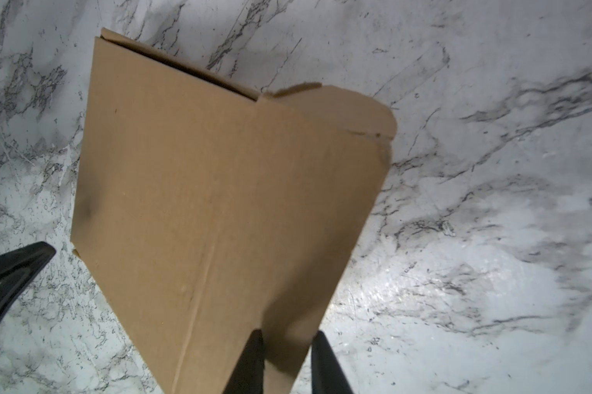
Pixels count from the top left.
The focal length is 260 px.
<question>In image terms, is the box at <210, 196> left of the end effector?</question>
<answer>Yes.</answer>
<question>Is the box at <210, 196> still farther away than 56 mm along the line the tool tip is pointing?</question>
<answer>No.</answer>
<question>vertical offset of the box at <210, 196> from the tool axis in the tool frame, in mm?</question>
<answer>41 mm up in the tool frame.</answer>
